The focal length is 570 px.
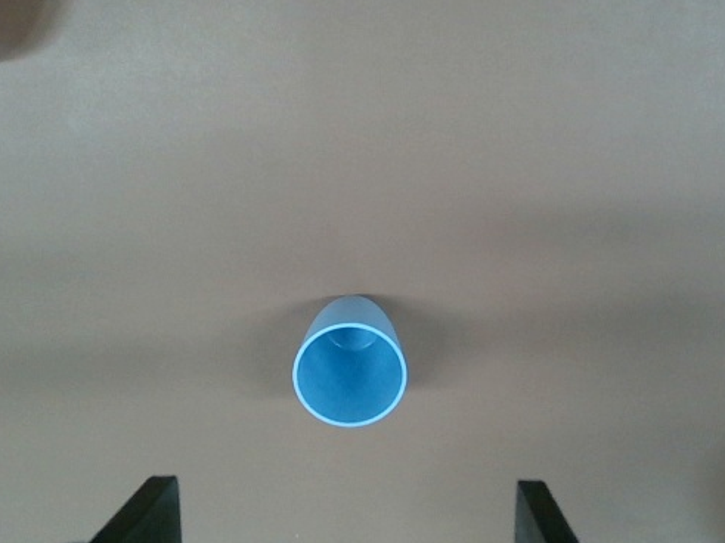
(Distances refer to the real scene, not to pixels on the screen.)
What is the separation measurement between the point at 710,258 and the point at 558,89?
19.8cm

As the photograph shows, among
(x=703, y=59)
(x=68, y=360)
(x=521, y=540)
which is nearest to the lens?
(x=521, y=540)

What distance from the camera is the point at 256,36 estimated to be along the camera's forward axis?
0.440 m

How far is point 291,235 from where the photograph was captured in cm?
47.9

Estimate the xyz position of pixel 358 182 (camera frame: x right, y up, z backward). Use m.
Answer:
(-0.003, 0.072, -0.466)

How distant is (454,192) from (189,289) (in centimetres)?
23.8

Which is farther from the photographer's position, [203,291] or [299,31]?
[203,291]

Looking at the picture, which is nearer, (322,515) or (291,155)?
(291,155)

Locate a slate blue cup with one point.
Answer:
(352, 366)

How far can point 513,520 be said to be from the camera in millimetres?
546

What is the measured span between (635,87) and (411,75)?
0.176 meters

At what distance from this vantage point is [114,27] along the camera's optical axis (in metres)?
0.442

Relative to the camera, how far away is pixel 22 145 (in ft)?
1.534

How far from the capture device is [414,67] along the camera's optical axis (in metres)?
0.441

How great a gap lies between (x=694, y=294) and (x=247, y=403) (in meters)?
0.408

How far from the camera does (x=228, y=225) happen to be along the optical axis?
0.479 meters

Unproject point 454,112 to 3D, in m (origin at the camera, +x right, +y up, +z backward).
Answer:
(0.072, 0.125, -0.449)

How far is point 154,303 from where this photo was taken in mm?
499
